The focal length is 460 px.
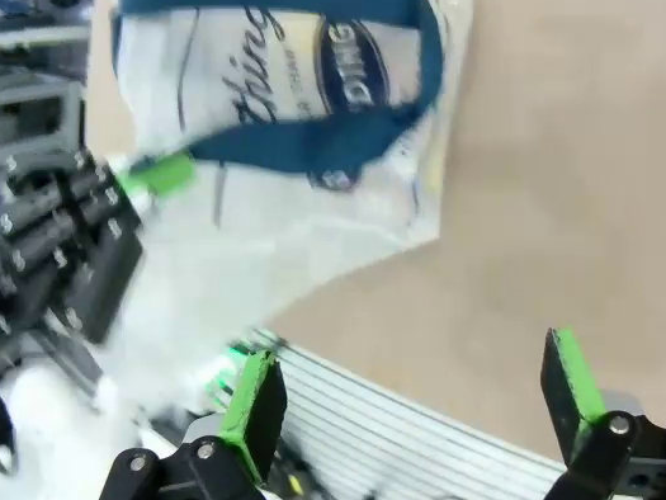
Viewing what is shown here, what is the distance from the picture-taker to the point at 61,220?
187mm

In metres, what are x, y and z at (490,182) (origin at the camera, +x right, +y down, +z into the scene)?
(0.139, -0.060, 0.388)

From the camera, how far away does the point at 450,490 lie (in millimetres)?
713

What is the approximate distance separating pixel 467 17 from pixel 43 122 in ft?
8.44

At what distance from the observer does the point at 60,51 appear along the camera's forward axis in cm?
230.0

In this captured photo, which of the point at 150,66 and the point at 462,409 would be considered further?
the point at 462,409

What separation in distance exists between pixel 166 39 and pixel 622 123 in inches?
13.30

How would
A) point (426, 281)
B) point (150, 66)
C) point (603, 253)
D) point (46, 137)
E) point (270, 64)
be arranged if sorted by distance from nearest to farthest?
point (150, 66) < point (270, 64) < point (603, 253) < point (426, 281) < point (46, 137)

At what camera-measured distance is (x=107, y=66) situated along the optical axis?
1.995ft

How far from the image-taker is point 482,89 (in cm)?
36.6

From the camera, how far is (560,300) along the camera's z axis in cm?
38.5

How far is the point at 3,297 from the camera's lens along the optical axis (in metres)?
0.17

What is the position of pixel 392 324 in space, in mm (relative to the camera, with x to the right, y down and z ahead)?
(63, 80, 486)

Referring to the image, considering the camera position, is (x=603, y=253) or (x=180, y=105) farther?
(x=603, y=253)

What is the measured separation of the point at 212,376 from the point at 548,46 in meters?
0.76

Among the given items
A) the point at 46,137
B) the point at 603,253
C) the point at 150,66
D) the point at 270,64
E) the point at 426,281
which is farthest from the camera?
the point at 46,137

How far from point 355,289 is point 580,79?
1.016ft

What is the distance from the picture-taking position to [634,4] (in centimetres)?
27.5

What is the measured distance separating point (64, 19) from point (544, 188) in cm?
297.7

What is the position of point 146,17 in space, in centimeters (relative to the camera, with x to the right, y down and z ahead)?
(-8.0, -9.8, 16.6)

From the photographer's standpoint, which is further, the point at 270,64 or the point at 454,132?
the point at 454,132

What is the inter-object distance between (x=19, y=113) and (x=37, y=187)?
264.5 cm

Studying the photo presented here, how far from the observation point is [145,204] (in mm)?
204
